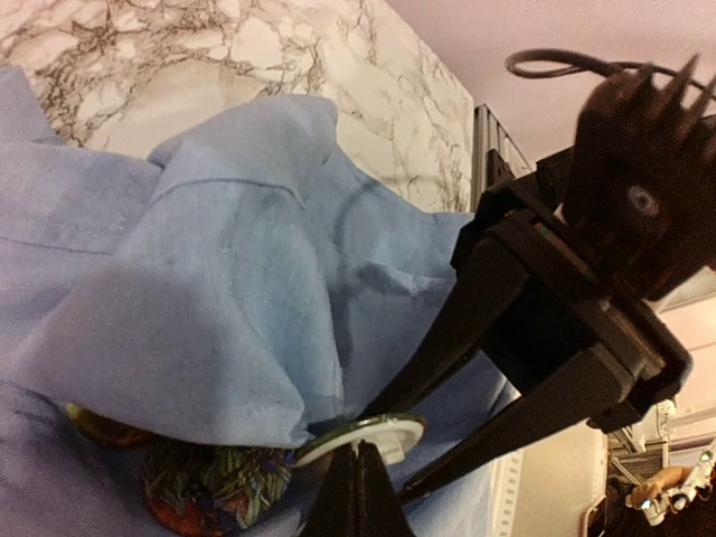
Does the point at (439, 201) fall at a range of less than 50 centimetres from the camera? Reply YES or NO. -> YES
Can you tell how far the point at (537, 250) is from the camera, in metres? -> 0.117 metres
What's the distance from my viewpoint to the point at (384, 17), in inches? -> 15.1 inches
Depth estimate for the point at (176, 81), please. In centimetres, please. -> 17.9 centimetres
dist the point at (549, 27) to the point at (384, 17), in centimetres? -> 24.6 centimetres
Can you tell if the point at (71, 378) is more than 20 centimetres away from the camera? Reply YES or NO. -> NO
